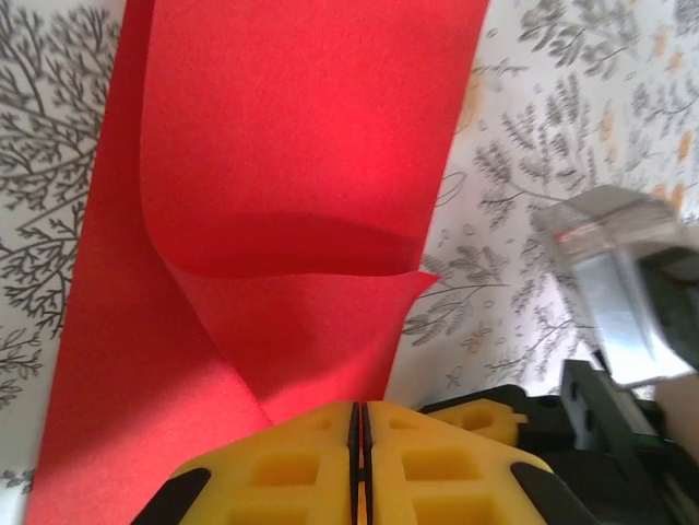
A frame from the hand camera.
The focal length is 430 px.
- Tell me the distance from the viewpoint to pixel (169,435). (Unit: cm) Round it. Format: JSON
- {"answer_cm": 10}
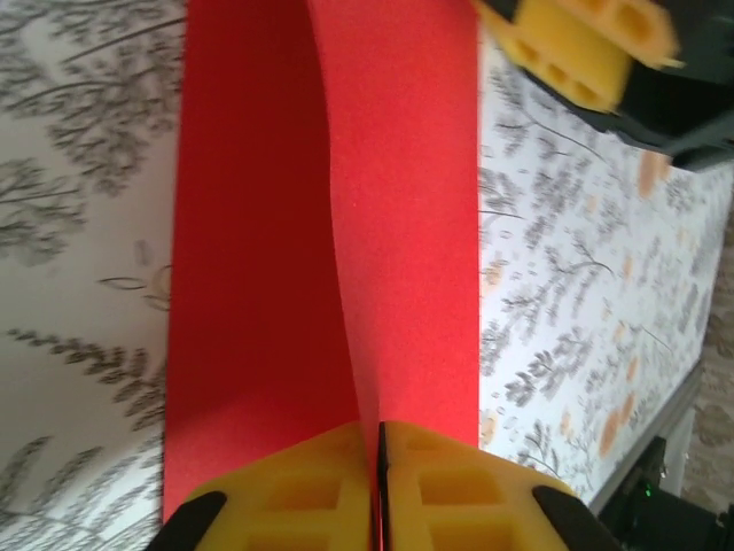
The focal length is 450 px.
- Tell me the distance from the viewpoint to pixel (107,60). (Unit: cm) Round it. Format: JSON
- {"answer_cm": 8}
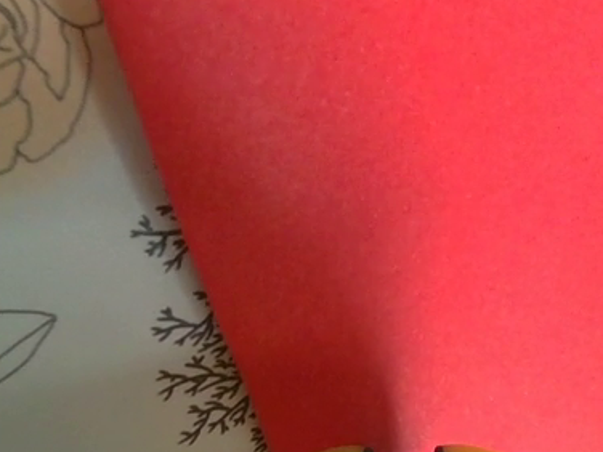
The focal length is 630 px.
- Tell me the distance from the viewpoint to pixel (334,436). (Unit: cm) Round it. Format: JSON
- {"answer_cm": 9}
